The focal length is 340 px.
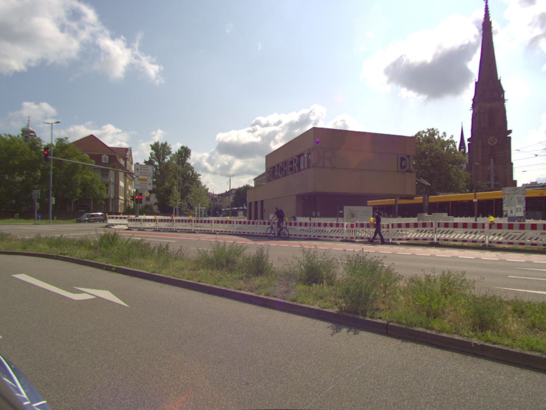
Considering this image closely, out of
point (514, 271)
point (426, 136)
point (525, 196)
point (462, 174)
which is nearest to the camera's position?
point (514, 271)

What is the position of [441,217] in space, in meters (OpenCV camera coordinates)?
(12.20, 0.84, 24.25)

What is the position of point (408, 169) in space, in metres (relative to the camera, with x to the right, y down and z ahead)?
(11.04, -2.79, 27.30)

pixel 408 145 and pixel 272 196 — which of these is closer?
pixel 408 145

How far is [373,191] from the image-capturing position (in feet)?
85.7

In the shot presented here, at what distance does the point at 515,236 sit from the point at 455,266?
37.5 ft

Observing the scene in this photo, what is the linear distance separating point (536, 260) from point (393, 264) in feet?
15.4

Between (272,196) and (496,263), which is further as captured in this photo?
(272,196)

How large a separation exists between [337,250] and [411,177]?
16022 millimetres

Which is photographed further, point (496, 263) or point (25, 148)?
point (25, 148)

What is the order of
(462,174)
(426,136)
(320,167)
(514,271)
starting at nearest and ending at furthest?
(514,271), (320,167), (462,174), (426,136)

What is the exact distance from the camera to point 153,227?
3559cm

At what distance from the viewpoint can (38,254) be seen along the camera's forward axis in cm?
1170

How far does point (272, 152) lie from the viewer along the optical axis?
34.4 metres

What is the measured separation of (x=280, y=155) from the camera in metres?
32.0

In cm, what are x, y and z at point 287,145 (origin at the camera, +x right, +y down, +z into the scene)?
(132, -513, 3012)

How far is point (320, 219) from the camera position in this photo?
2615cm

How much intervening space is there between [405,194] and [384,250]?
48.0 ft

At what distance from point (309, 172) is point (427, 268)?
16352 mm

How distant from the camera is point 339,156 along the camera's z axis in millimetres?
25357

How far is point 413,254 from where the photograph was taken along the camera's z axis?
12480mm

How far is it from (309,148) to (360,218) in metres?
6.70

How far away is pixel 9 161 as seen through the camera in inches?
2969
